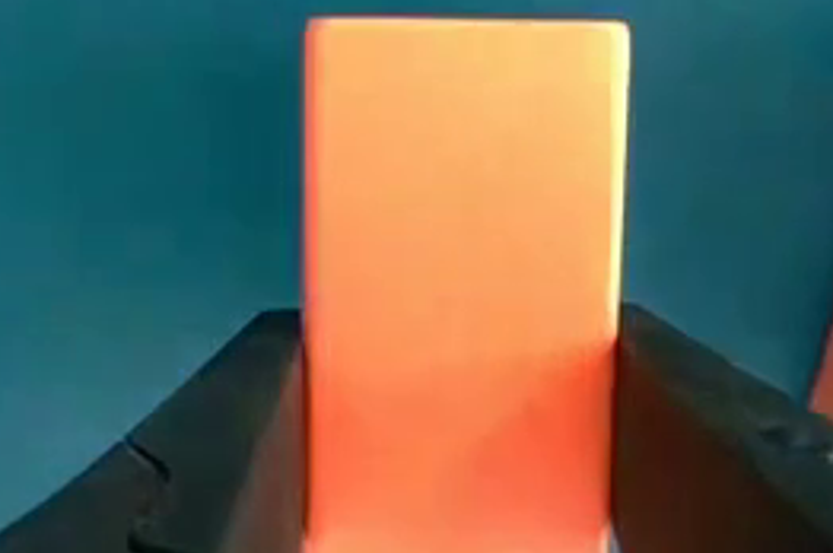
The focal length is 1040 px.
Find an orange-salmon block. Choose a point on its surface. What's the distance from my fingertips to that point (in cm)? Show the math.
Where the fingertips would meet: at (476, 366), depth ≈ 10.9 cm
Orange-salmon block: at (462, 112), depth ≈ 10.0 cm
Forward = object depth - fingertip depth = 10.0 - 10.9 = -0.9 cm
Right of the fingertips ≈ -0.2 cm
Down from the fingertips ≈ -2.6 cm
Straight-line distance = sqrt(forward^2 + right^2 + down^2) = sqrt((-0.9)^2 + (-0.2)^2 + (-2.6)^2) = 2.8 cm
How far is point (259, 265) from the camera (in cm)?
13.5
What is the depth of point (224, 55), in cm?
13.0
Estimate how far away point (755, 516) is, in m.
0.071
